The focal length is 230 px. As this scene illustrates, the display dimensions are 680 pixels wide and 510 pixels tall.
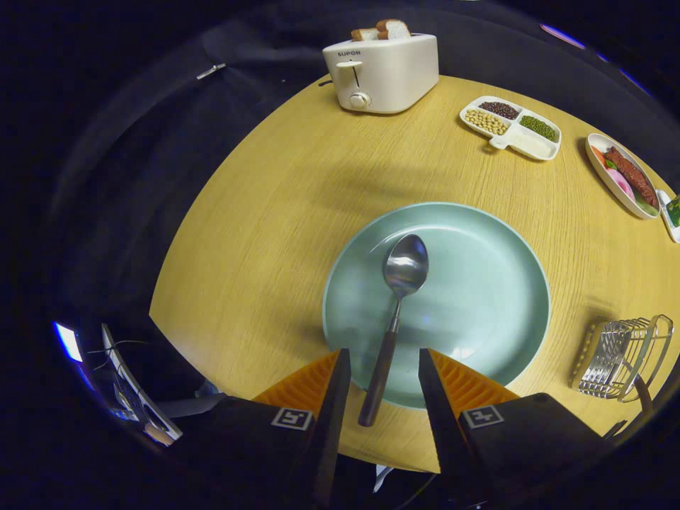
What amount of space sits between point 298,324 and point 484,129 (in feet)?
1.251

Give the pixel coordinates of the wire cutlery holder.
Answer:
(618, 358)

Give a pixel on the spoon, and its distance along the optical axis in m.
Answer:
(394, 312), 0.199 m

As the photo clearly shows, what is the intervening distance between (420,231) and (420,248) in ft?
0.074

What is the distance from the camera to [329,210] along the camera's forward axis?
27.4 cm

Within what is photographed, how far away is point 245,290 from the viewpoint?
0.272 m

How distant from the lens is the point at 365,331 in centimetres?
20.2

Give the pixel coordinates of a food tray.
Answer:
(625, 177)

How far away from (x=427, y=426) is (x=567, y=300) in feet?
0.700

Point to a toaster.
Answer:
[380, 74]

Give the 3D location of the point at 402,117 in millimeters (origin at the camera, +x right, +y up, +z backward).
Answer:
(89, 263, -311)

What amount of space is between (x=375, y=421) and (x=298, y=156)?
41.4cm

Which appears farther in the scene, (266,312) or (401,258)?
(266,312)

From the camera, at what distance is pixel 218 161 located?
63.8 centimetres

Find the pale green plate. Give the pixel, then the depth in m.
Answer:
(494, 340), 0.164 m

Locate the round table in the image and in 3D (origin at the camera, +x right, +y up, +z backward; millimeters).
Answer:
(267,234), at (-95, 31, -290)

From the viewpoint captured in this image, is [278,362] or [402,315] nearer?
[402,315]

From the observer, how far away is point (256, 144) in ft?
1.281

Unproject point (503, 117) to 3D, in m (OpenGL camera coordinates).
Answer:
(0.250, 0.272, -0.244)

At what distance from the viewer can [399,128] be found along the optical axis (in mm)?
302

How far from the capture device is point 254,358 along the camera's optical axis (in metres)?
0.240

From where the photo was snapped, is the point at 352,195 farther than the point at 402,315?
Yes

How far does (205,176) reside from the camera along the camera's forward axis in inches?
24.51
